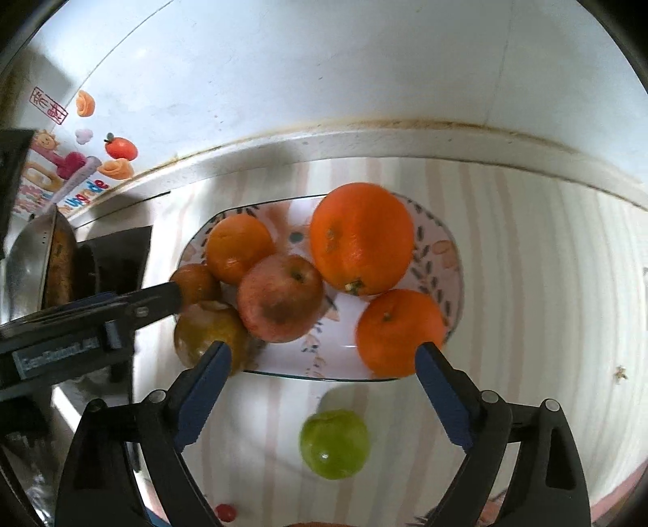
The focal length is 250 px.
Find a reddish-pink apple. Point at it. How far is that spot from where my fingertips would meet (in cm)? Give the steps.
Where the fingertips would meet: at (324, 345), depth ≈ 12.9 cm
Reddish-pink apple: at (281, 298), depth ≈ 16.9 cm
Forward = object depth - fingertip depth = 16.9 - 12.9 = 4.0 cm
Right of the fingertips ≈ -2.9 cm
Down from the fingertips ≈ -2.2 cm
Total distance = √(forward² + right² + down²) = √(4.0² + (-2.9)² + (-2.2)²) = 5.4 cm
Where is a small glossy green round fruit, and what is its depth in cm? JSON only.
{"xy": [335, 444], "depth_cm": 15.0}
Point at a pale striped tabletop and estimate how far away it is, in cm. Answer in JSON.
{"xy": [526, 283], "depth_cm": 18.2}
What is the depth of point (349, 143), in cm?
23.6
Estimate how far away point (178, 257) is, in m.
0.286
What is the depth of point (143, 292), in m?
0.107
